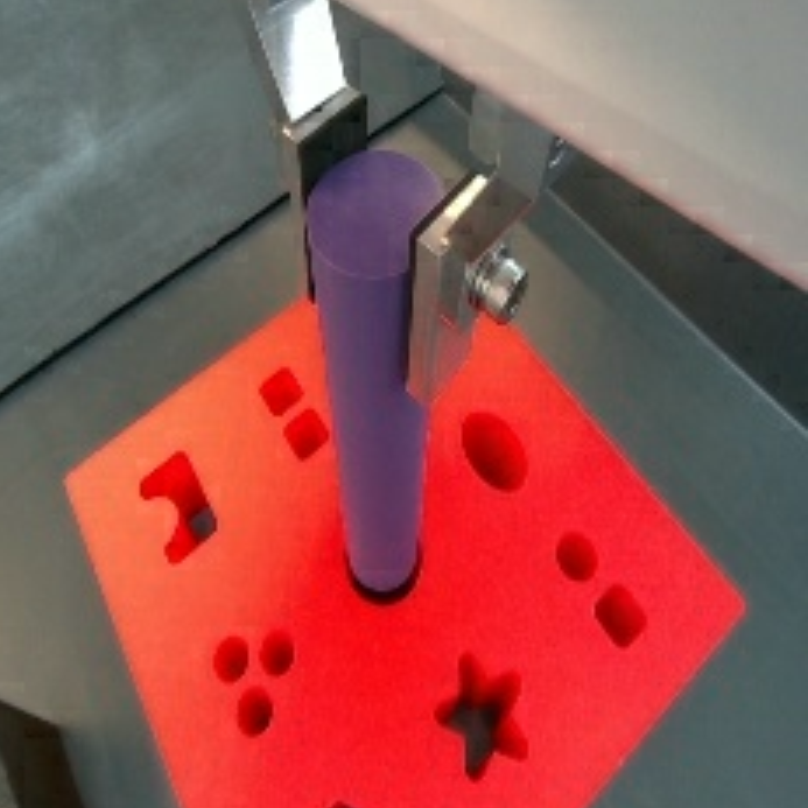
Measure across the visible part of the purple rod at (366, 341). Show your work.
Actual size ≈ 13.8 cm
Edges: (351, 566), (379, 151)
Size in pixels = √((379 - 351)² + (566 - 151)²) = 416 px
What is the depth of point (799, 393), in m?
0.316
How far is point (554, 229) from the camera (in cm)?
39.2
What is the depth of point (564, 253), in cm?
38.2
